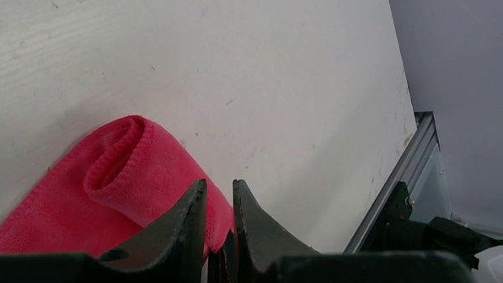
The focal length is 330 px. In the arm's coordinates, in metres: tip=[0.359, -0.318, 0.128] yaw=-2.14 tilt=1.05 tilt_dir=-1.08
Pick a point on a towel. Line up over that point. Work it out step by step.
Towel: pixel (129, 171)
Spot straight below the gripper: (151, 169)
Gap right in the picture: about -0.013 m
Gap up in the picture: about 0.000 m
Picture right, in the arm's axes = (cos(yaw), sin(yaw)) = (cos(-2.14), sin(-2.14)) = (-0.539, -0.842)
Picture up, in the arm's axes = (-sin(yaw), cos(yaw)) = (0.842, -0.539)
Move = gap right * picture right + gap up * picture up = -0.013 * (-0.539, -0.842) + 0.000 * (0.842, -0.539) = (0.007, 0.011) m
Target = tip + move = (0.359, -0.318) + (0.007, 0.011) = (0.366, -0.307) m
Distance to move = sqrt(0.007^2 + 0.011^2) = 0.013 m
Lined up before moving (within 0.02 m)? 0.013 < 0.02, so yes
